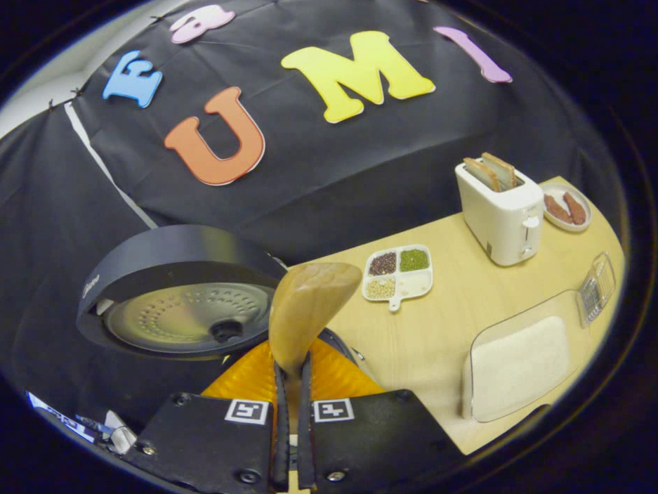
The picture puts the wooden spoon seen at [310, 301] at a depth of 88mm.
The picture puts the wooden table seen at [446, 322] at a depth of 362mm.
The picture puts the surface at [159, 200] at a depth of 590mm.
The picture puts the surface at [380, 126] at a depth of 535mm.
